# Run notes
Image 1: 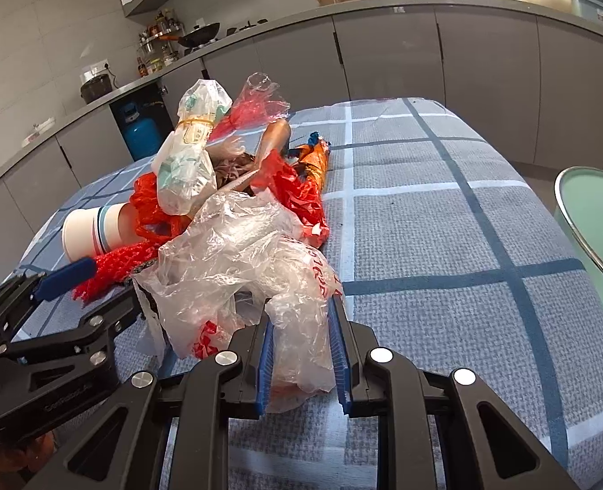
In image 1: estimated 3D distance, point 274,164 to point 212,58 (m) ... 1.5
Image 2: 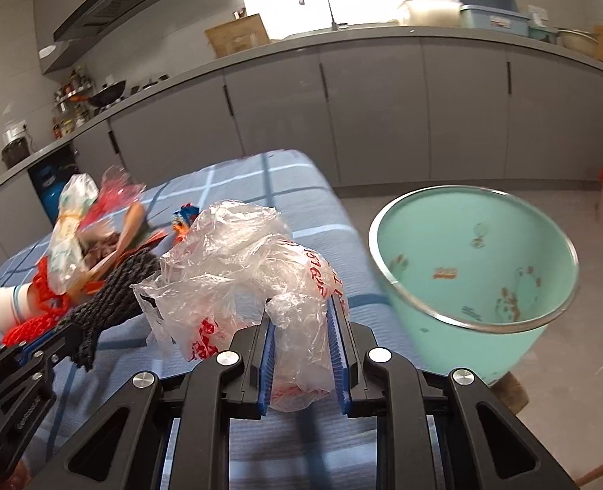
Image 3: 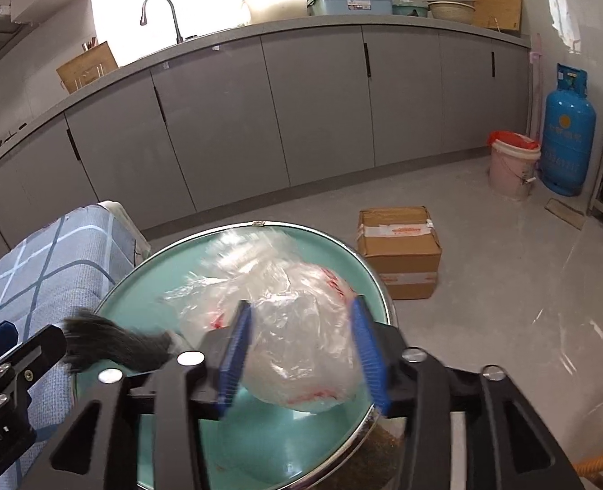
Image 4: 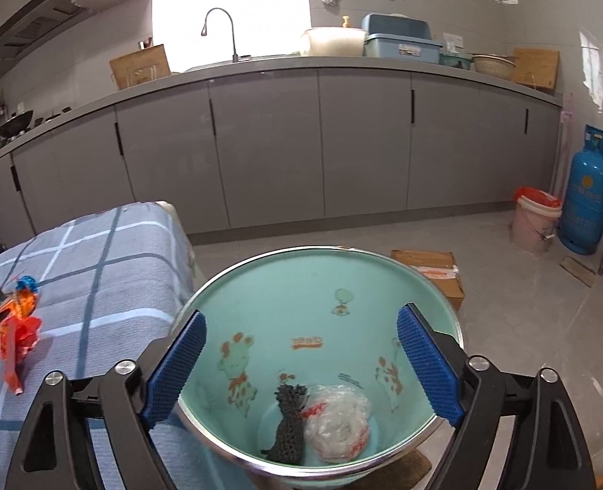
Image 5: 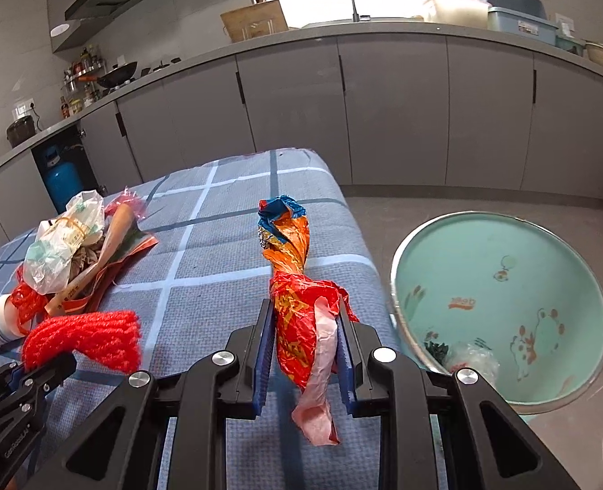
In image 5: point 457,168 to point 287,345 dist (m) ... 1.2
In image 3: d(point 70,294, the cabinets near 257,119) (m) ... 1.0
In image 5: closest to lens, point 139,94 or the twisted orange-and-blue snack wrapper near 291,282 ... twisted orange-and-blue snack wrapper near 291,282
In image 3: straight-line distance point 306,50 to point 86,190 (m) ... 1.1
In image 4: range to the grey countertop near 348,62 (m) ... 0.9
